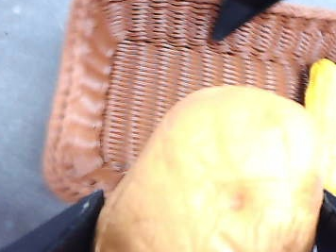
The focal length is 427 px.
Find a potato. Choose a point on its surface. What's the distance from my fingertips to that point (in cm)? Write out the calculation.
Where the fingertips would meet: pixel (206, 203), depth: about 13.3 cm
Potato: pixel (209, 214), depth: about 9.9 cm
Forward = object depth - fingertip depth = 9.9 - 13.3 = -3.4 cm
Right of the fingertips: about 0.0 cm
Down from the fingertips: about -0.4 cm
Straight-line distance = sqrt(forward^2 + right^2 + down^2) = sqrt((-3.4)^2 + 0.0^2 + (-0.4)^2) = 3.4 cm
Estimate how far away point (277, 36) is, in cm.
45.7
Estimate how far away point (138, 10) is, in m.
0.442
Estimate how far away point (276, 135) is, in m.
0.110
